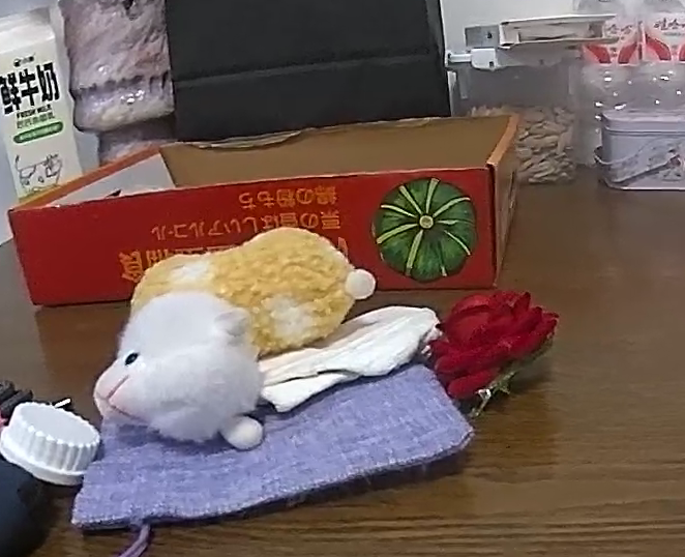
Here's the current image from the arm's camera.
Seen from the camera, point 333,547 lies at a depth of 0.23 meters.
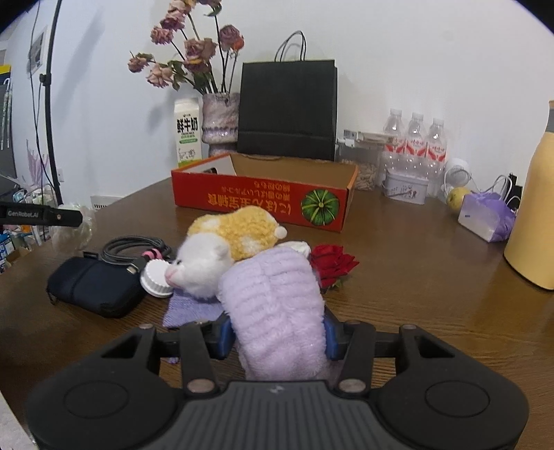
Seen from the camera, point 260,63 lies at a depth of 0.54 meters.
